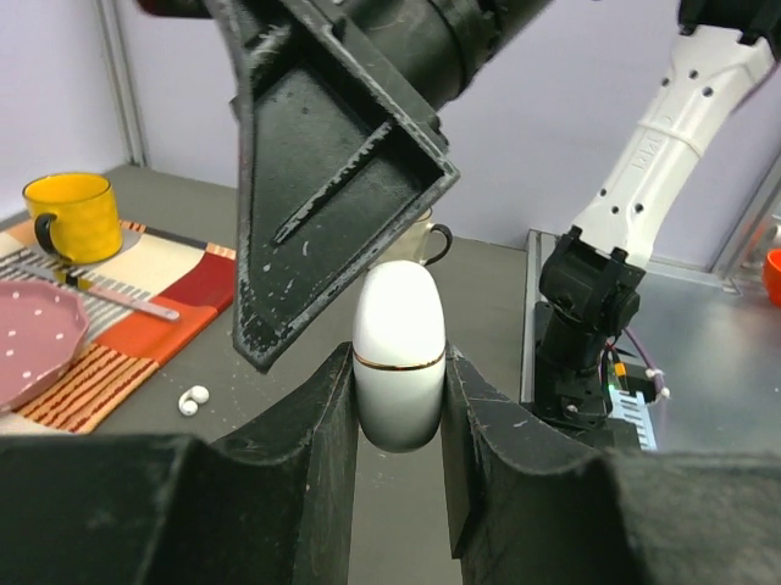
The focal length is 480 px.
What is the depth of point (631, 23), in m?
0.599
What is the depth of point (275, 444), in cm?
7.5
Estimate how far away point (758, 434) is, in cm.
47.7
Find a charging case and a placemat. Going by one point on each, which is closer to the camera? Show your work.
Charging case: at (398, 305), depth ~ 11.4 cm
Placemat: at (134, 347), depth ~ 47.2 cm
Depths: 11.4 < 47.2
Answer: charging case
